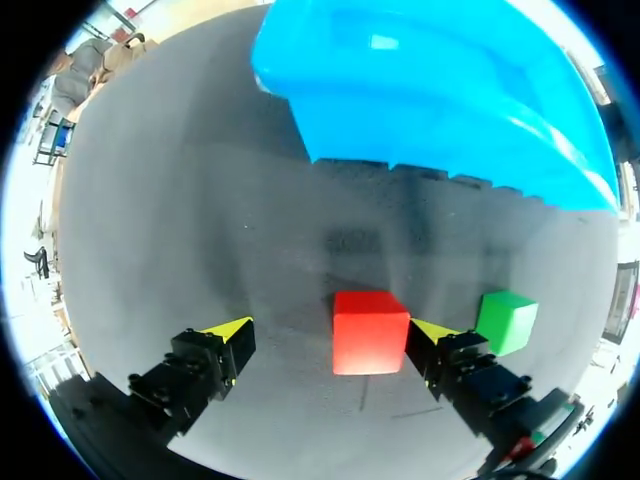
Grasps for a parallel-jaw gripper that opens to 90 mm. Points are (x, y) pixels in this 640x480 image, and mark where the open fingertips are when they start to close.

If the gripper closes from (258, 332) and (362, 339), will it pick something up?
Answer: No

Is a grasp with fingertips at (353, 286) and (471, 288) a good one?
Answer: No

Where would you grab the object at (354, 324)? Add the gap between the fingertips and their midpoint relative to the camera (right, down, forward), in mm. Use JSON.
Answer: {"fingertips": [[309, 323], [415, 322]], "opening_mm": 52, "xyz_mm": [17, 38, 94]}

